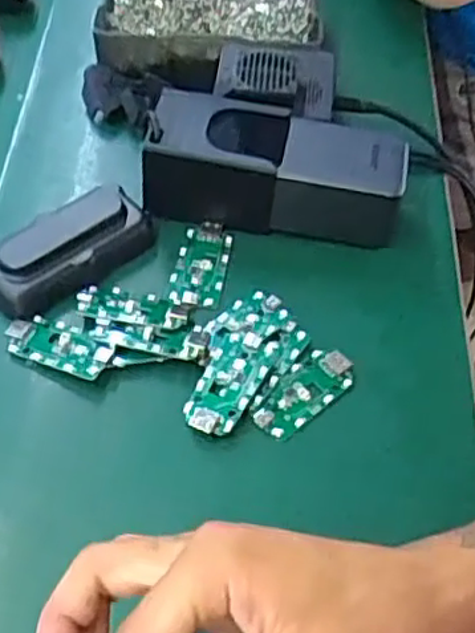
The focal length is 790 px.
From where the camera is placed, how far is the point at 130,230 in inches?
19.14

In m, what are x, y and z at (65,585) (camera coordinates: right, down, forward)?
(-0.063, 0.098, 0.280)

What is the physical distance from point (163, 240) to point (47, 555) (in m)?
0.210

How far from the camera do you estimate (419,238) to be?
1.682 ft

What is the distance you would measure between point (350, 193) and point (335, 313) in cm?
7.2

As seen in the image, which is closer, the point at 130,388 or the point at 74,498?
the point at 74,498

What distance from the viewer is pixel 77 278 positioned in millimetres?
465

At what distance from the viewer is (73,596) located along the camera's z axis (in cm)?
27.8

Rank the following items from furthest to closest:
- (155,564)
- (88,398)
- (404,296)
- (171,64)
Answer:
1. (171,64)
2. (404,296)
3. (88,398)
4. (155,564)

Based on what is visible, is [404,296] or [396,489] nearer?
[396,489]

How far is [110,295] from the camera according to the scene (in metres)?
0.465

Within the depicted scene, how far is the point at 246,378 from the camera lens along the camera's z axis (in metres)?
0.430

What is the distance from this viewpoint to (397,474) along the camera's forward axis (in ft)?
1.344

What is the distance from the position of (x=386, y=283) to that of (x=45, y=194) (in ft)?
0.740

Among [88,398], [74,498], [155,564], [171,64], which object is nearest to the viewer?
[155,564]

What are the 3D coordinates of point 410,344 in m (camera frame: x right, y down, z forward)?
(0.100, 0.017, 0.458)

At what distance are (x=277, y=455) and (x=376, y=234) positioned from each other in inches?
6.41

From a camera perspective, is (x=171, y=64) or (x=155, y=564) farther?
(x=171, y=64)

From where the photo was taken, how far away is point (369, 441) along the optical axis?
0.422 meters

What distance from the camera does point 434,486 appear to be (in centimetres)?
40.6

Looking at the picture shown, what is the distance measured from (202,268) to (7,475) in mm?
171

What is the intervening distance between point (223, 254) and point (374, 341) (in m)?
0.109

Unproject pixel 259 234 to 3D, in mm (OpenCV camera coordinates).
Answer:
(14, -51, 505)
